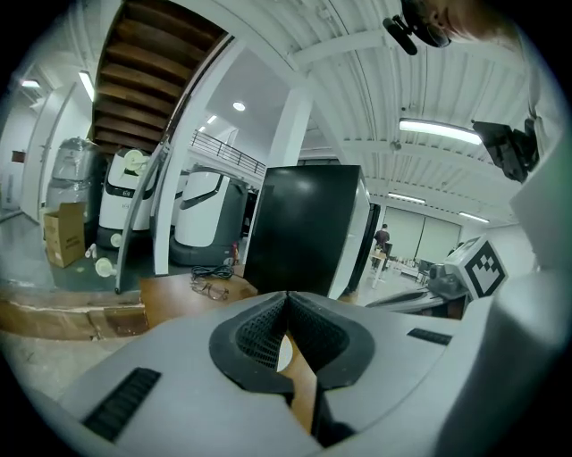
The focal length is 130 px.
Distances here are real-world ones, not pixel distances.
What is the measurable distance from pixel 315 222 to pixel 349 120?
3141 mm

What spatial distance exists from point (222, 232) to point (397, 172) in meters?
5.155

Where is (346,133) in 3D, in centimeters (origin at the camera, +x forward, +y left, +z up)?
(267.6, -142.1, 229.3)

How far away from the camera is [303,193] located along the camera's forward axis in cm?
43.4

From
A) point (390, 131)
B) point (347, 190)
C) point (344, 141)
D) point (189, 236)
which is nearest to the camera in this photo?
point (347, 190)

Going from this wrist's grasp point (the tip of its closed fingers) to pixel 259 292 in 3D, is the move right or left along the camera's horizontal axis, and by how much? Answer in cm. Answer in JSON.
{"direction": "left", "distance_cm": 12.6}

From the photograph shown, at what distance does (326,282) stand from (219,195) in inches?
58.36

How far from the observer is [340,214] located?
36.2 cm

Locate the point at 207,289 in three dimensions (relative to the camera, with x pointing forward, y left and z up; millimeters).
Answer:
(489, 329, -254)

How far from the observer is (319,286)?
0.385 meters

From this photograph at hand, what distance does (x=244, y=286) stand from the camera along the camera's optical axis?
1.938 feet

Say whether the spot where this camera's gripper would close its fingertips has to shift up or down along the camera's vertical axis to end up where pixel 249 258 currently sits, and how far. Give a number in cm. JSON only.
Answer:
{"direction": "down", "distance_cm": 7.3}

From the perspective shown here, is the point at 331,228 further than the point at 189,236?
No

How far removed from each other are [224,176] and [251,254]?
1259mm

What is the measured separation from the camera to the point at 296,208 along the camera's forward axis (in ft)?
1.468

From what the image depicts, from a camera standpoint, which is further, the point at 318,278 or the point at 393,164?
the point at 393,164

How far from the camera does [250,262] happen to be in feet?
1.833

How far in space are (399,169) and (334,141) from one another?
244.0cm

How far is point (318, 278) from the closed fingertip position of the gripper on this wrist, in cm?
30.7

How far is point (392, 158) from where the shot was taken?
2888mm

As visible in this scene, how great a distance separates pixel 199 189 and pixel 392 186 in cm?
628.2

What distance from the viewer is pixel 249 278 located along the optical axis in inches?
21.96

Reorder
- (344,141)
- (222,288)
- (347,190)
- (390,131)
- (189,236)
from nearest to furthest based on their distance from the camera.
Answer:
1. (347,190)
2. (222,288)
3. (189,236)
4. (390,131)
5. (344,141)

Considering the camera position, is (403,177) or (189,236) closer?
(189,236)

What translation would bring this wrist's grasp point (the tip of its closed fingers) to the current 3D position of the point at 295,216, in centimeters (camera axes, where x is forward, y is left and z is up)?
(33.7, -2.1, 9.6)

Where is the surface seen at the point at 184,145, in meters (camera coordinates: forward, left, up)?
(0.872, 0.866, 0.715)

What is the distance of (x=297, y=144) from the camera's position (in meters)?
1.532
